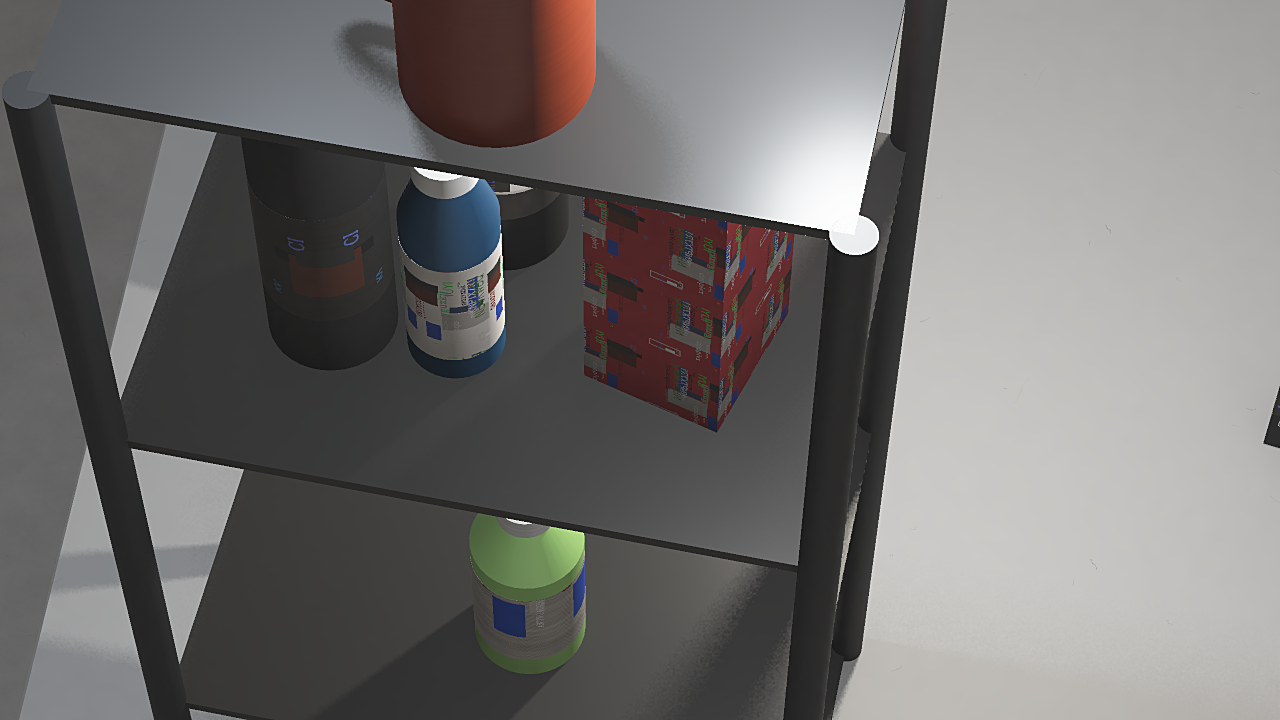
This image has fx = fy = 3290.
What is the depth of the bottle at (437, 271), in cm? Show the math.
Physical size: about 4.4 cm
Endpoints: (401, 274), (502, 268)
Size in the image = sqrt((502 - 401)^2 + (274 - 268)^2) = 101 px
Distance = focal length * physical size / size in the image = 3290 * 4.4 / 101 = 143.3 cm
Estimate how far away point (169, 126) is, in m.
2.221
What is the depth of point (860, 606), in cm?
194.2
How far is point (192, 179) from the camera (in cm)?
219.6
